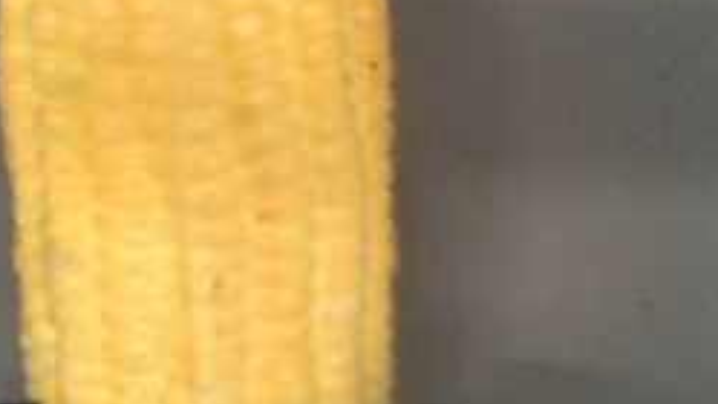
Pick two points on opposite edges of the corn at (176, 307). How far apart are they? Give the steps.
Actual size ≈ 4.9 cm
Endpoints: (20, 311), (392, 303)
Apparent size = √((392 - 20)² + (311 - 303)²) = 372 px
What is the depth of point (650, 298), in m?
0.18
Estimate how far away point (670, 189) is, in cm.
17.4
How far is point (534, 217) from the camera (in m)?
0.17
